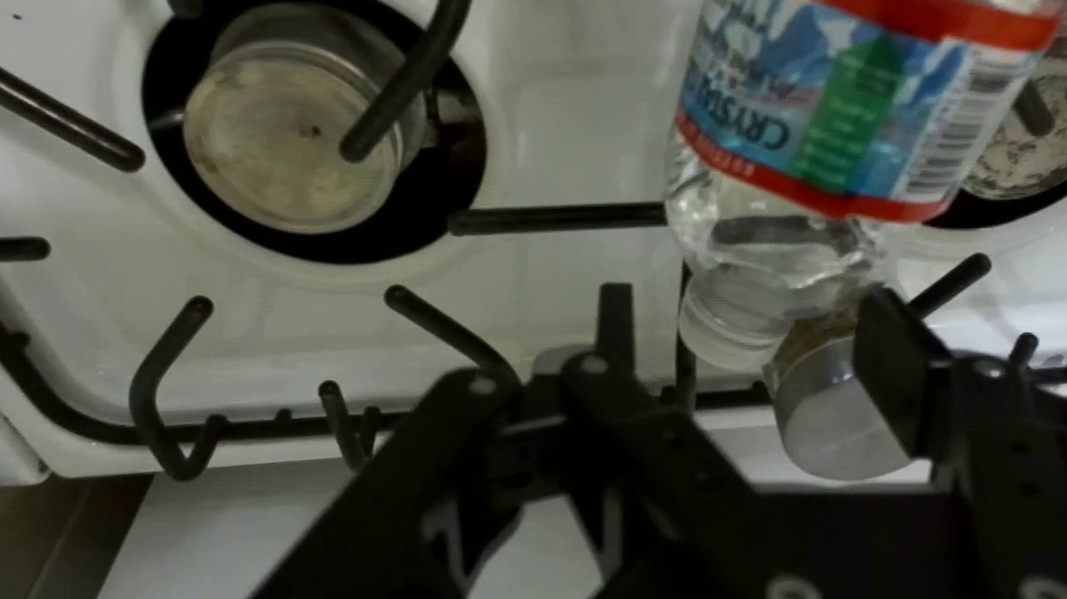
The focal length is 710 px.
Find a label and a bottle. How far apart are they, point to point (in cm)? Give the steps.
Label: pixel (858, 73), depth: about 12.1 cm
Bottle: pixel (888, 3), depth: about 11.4 cm
Difference in the image plane: about 1.0 cm
Depth difference = 12.1 - 11.4 = 0.7 cm
Total distance = sqrt(difference in the image plane^2 + depth difference^2) = sqrt(1.0^2 + 0.7^2) = 1.2 cm
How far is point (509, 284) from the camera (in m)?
0.27
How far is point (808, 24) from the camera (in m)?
0.12
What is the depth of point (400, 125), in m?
0.22
